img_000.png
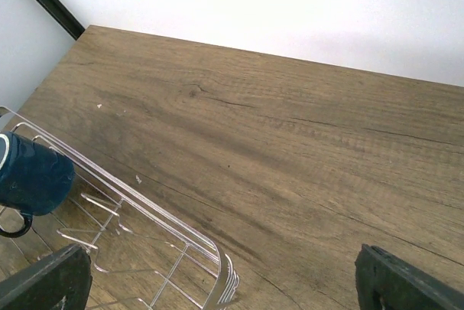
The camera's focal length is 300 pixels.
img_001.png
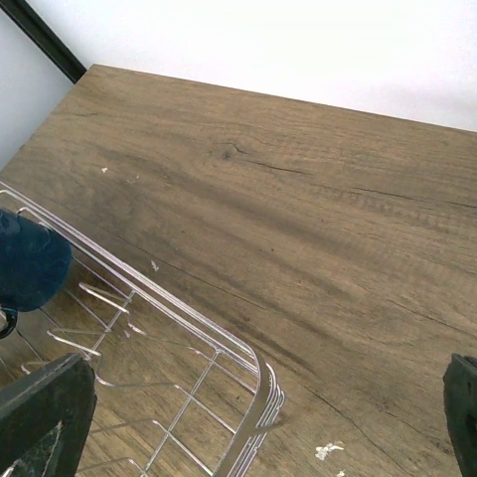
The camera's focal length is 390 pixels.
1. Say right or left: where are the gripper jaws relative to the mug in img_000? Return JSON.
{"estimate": "right"}
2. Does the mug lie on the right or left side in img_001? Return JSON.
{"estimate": "left"}
